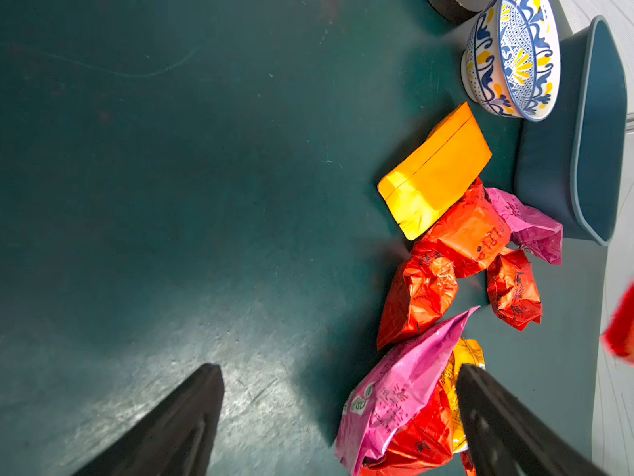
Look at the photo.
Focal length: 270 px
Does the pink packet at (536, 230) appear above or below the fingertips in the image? Above
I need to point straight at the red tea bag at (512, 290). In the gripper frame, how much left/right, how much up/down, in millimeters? 174 mm right, then 84 mm down
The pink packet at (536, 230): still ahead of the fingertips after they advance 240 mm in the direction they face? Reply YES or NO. NO
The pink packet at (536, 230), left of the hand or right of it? Right
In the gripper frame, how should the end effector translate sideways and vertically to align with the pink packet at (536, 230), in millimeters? 198 mm right, then 33 mm down
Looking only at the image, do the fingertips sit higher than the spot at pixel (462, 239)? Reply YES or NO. NO
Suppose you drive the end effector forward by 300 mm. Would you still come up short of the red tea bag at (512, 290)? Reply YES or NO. NO
